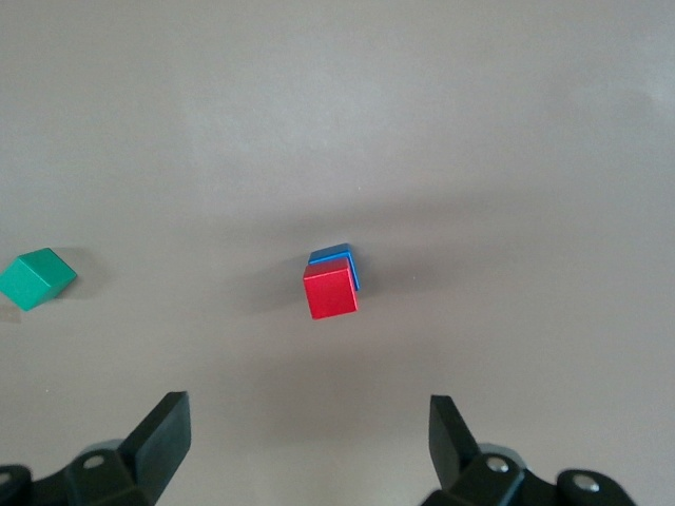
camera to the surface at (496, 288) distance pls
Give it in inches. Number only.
20.8

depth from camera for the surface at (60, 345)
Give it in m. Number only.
0.541

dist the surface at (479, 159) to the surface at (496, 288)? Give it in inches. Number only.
6.5

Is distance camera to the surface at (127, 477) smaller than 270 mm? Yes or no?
yes

